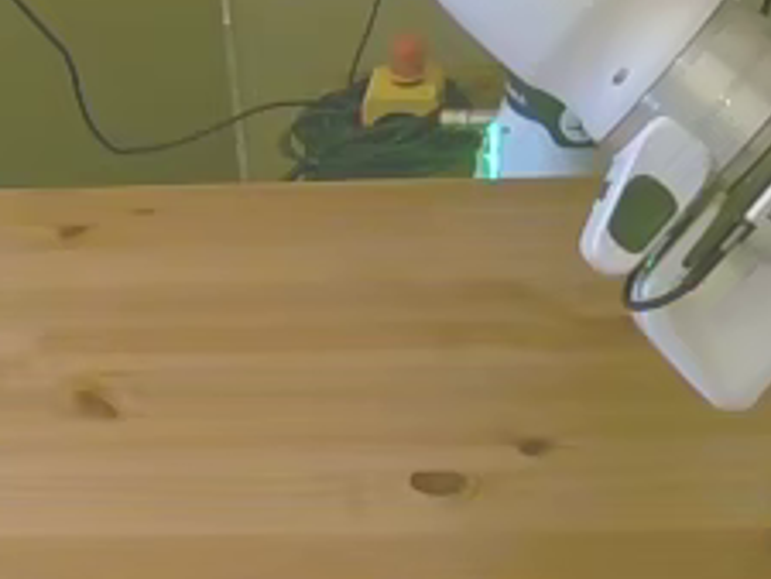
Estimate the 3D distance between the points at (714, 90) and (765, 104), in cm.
2.2
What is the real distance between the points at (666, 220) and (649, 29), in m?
0.08
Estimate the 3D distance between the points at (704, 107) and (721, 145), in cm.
1.7
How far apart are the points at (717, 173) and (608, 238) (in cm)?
5.3
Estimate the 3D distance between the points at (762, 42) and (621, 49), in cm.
5.9
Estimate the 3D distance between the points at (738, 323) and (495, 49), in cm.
15.9
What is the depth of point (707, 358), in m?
0.59
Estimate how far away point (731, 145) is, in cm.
56.1
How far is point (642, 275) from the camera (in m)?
0.58
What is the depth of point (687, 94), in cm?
55.9
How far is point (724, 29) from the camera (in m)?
0.56
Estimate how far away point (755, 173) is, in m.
0.57
